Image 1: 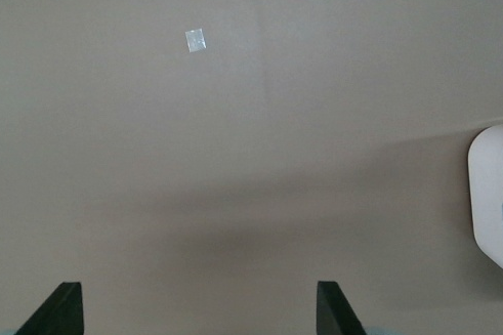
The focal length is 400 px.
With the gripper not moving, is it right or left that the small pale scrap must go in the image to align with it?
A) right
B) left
A

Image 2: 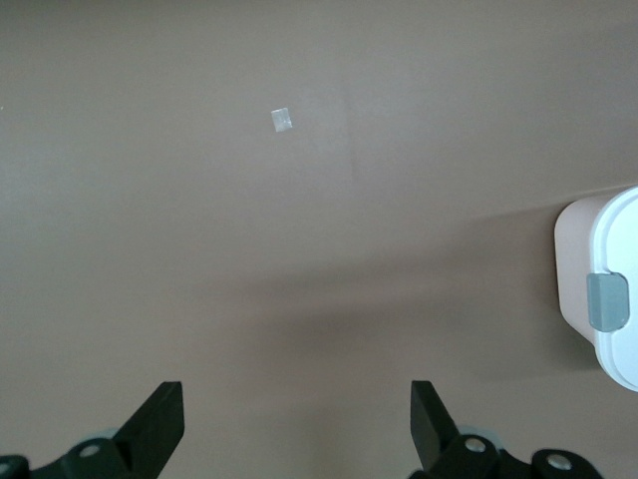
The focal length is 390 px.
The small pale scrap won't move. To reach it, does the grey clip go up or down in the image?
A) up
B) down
A

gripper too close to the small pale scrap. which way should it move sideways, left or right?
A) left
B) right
B

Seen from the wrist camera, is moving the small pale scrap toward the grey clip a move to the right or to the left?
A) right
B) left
A

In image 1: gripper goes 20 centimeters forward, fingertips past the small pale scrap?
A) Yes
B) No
B

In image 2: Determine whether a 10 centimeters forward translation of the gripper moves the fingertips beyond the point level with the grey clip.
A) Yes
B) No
B

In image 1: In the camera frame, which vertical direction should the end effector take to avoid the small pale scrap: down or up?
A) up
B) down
B

